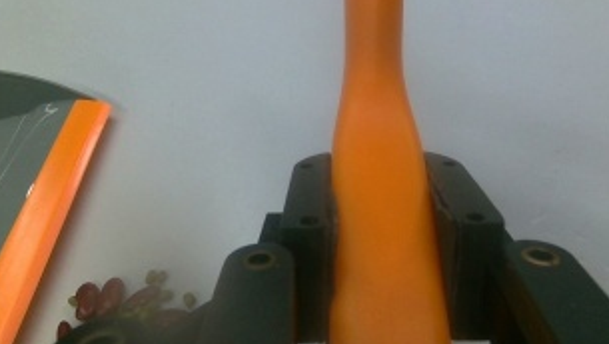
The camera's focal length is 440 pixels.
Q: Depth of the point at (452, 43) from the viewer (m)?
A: The point at (452, 43) appears at a camera distance of 0.227 m.
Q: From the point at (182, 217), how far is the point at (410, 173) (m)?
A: The point at (410, 173) lies at a distance from the point at (182, 217) of about 0.126 m.
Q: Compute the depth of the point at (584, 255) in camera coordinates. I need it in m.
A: The point at (584, 255) sits 0.155 m from the camera.
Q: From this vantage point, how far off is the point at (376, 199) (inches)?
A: The point at (376, 199) has a depth from the camera of 3.5 in.
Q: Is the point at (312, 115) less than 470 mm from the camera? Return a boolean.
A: True
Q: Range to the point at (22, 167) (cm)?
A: Seen from the camera, the point at (22, 167) lies at a depth of 21.8 cm.
